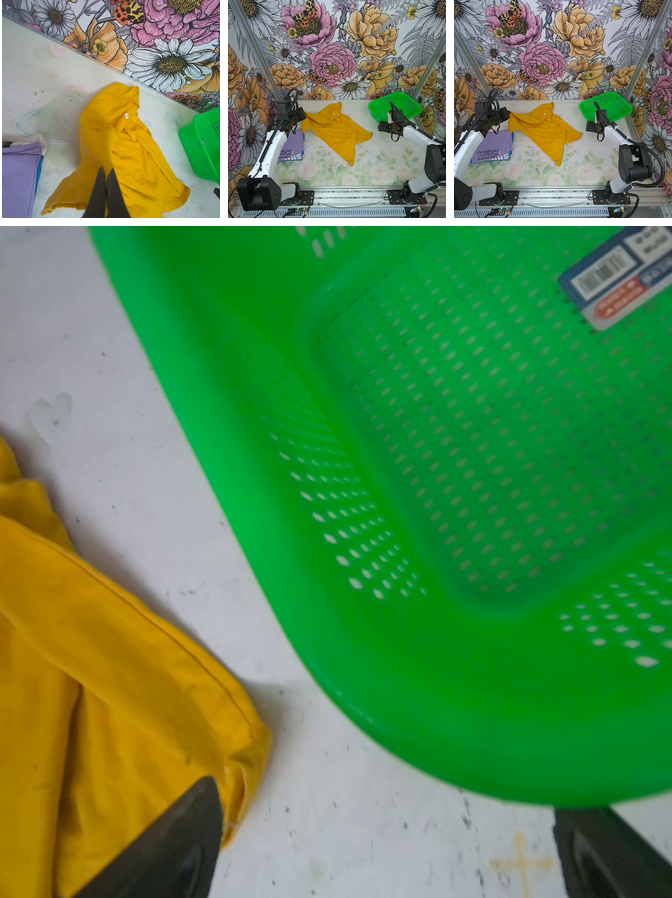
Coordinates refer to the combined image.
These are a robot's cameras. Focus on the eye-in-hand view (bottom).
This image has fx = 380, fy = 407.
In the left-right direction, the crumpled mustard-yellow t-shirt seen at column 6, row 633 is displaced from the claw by 23.1 cm to the left.
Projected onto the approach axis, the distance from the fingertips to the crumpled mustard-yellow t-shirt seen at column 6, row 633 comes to 13.3 cm.
